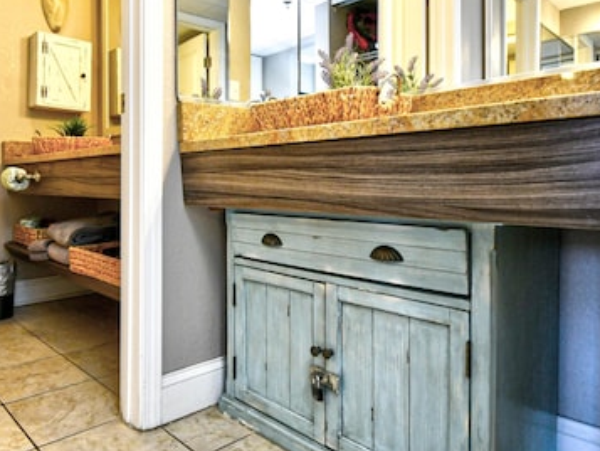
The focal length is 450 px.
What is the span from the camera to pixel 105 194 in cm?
168

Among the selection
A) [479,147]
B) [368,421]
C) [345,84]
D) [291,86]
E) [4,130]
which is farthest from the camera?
[4,130]

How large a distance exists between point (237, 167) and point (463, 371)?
2.23ft

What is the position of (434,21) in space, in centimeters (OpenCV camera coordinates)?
(40, -63, 142)

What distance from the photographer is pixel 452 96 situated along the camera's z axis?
1377mm

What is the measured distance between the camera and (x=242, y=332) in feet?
4.68

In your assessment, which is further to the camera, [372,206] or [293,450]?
[293,450]

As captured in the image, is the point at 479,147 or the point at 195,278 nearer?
the point at 479,147

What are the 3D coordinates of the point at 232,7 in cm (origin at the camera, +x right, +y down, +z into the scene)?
(-24, -79, 155)

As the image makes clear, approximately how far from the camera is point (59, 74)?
238 cm

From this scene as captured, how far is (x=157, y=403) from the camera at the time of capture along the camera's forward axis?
4.45ft

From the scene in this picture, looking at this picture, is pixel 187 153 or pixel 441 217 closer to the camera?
pixel 441 217

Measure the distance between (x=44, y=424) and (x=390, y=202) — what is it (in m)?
1.21

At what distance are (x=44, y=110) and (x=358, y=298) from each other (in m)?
2.28

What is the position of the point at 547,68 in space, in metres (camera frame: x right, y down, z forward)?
(0.62, -0.41, 1.28)

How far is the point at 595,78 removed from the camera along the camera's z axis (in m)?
1.19

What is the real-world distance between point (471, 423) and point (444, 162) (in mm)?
527

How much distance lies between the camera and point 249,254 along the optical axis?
137 centimetres

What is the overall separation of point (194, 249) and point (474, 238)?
2.65 ft

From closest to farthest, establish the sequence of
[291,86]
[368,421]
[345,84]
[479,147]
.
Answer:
[479,147] → [368,421] → [345,84] → [291,86]

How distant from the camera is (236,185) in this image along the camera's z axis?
1.22 metres

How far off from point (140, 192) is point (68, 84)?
1.67 m

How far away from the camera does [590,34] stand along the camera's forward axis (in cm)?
120
